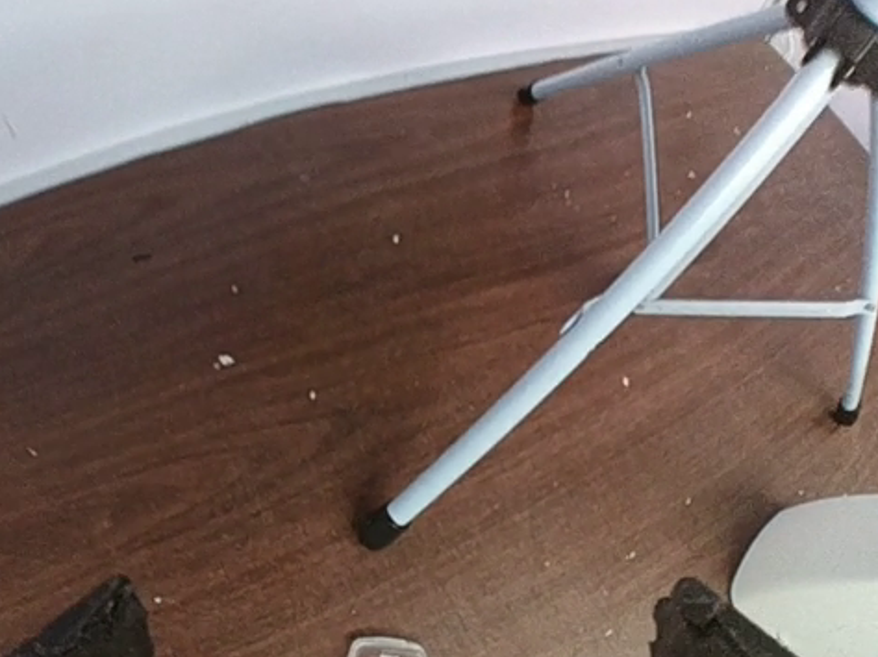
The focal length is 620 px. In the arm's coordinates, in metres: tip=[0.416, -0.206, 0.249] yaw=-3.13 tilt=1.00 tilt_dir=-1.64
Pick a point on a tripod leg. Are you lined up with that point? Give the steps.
Tripod leg: pixel (602, 319)
Where the gripper would land if lowered vertically: (344, 645)
Offset right in the picture ≈ 0.091 m
Offset up in the picture ≈ 0.118 m
Picture right, in the arm's axes = (cos(yaw), sin(yaw)) = (cos(-3.13), sin(-3.13)) = (-1.000, -0.012)
Picture up, in the arm's axes = (-sin(yaw), cos(yaw)) = (0.012, -1.000)
Move = offset right · picture right + offset up · picture up = 0.091 · (-1.000, -0.012) + 0.118 · (0.012, -1.000) = (-0.090, -0.119) m
Goal = tip + move = (0.416, -0.206) + (-0.090, -0.119) = (0.326, -0.325) m
Distance to move = √((-0.090)² + (-0.119)²) = 0.149 m
Lined up (within 0.02 m)? 0.149 ≥ 0.02, so no
